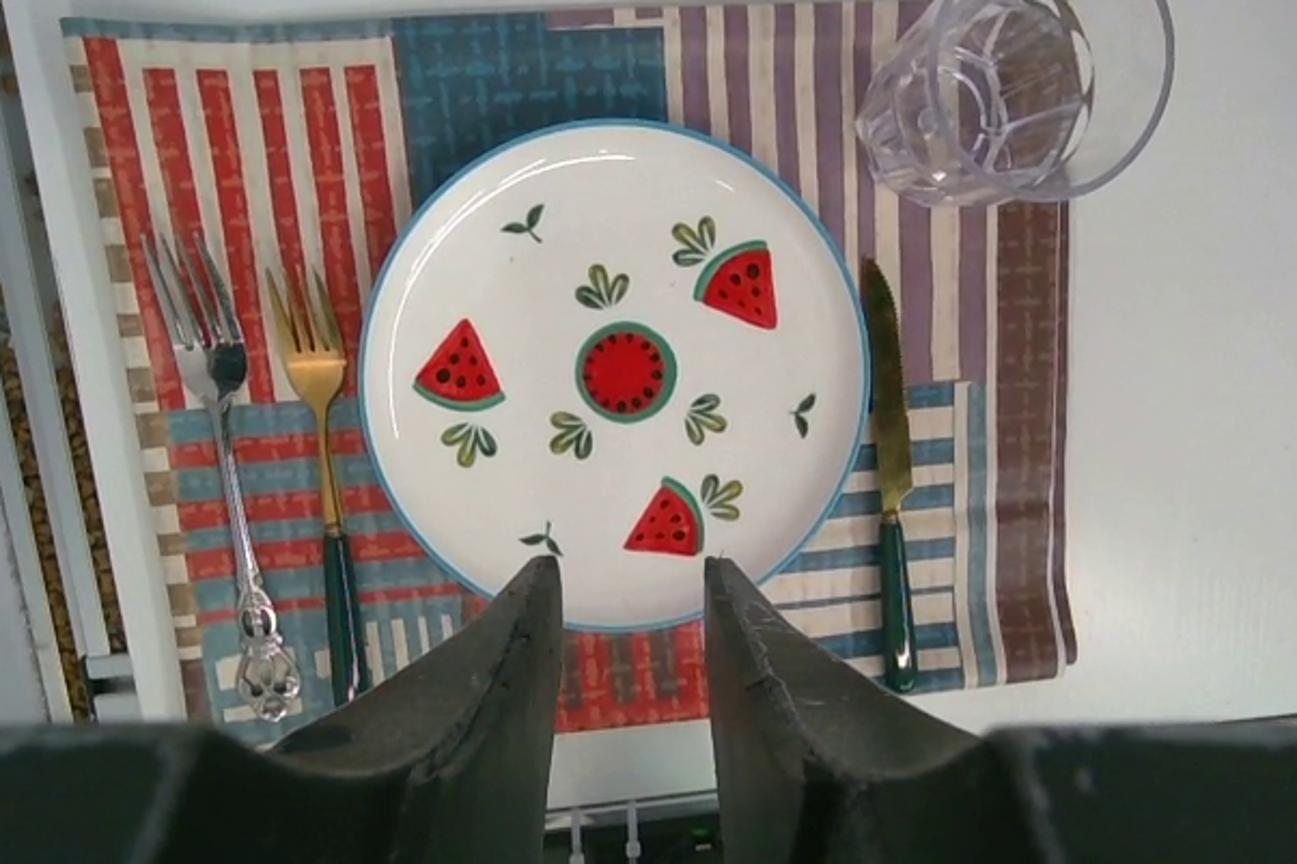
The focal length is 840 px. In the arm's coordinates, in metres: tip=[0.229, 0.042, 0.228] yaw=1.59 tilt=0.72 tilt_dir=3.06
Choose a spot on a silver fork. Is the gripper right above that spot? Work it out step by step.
Silver fork: at (201, 326)
Where the gripper would land: (591, 437)
Error right in the picture ≈ -0.153 m
Error up in the picture ≈ 0.048 m
Picture right, in the arm's axes = (cos(yaw), sin(yaw)) = (cos(1.59), sin(1.59)) = (-0.019, 1.000)
Picture up, in the arm's axes = (-sin(yaw), cos(yaw)) = (-1.000, -0.019)
Move = error right × picture right + error up × picture up = -0.153 × (-0.019, 1.000) + 0.048 × (-1.000, -0.019) = (-0.045, -0.154) m
Goal = tip + move = (0.229, 0.042) + (-0.045, -0.154) = (0.184, -0.112) m
Distance to move = √((-0.045)² + (-0.154)²) = 0.160 m
Lined up (within 0.02 m)? 0.160 ≥ 0.02, so no
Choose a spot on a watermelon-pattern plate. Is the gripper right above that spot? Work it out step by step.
Watermelon-pattern plate: at (615, 369)
Where the gripper would land: (591, 437)
Error right in the picture ≈ 0.011 m
Error up in the picture ≈ 0.029 m
Picture right, in the arm's axes = (cos(yaw), sin(yaw)) = (cos(1.59), sin(1.59)) = (-0.019, 1.000)
Picture up, in the arm's axes = (-sin(yaw), cos(yaw)) = (-1.000, -0.019)
Move = error right × picture right + error up × picture up = 0.011 × (-0.019, 1.000) + 0.029 × (-1.000, -0.019) = (-0.029, 0.010) m
Goal = tip + move = (0.229, 0.042) + (-0.029, 0.010) = (0.200, 0.052) m
Distance to move = √((-0.029)² + 0.010²) = 0.031 m
Lined up (within 0.02 m)? 0.031 ≥ 0.02, so no
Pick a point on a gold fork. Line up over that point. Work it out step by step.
Gold fork: at (307, 330)
Where the gripper would land: (591, 437)
Error right in the picture ≈ -0.113 m
Error up in the picture ≈ 0.046 m
Picture right, in the arm's axes = (cos(yaw), sin(yaw)) = (cos(1.59), sin(1.59)) = (-0.019, 1.000)
Picture up, in the arm's axes = (-sin(yaw), cos(yaw)) = (-1.000, -0.019)
Move = error right × picture right + error up × picture up = -0.113 × (-0.019, 1.000) + 0.046 × (-1.000, -0.019) = (-0.044, -0.114) m
Goal = tip + move = (0.229, 0.042) + (-0.044, -0.114) = (0.185, -0.072) m
Distance to move = √((-0.044)² + (-0.114)²) = 0.122 m
Lined up before moving (within 0.02 m)? 0.122 ≥ 0.02, so no
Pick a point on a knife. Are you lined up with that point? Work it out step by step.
Knife: at (890, 412)
Where the gripper would land: (591, 437)
Error right in the picture ≈ 0.132 m
Error up in the picture ≈ 0.008 m
Picture right, in the arm's axes = (cos(yaw), sin(yaw)) = (cos(1.59), sin(1.59)) = (-0.019, 1.000)
Picture up, in the arm's axes = (-sin(yaw), cos(yaw)) = (-1.000, -0.019)
Move = error right × picture right + error up × picture up = 0.132 × (-0.019, 1.000) + 0.008 × (-1.000, -0.019) = (-0.011, 0.132) m
Goal = tip + move = (0.229, 0.042) + (-0.011, 0.132) = (0.218, 0.174) m
Distance to move = √((-0.011)² + 0.132²) = 0.132 m
Lined up (within 0.02 m)? 0.132 ≥ 0.02, so no
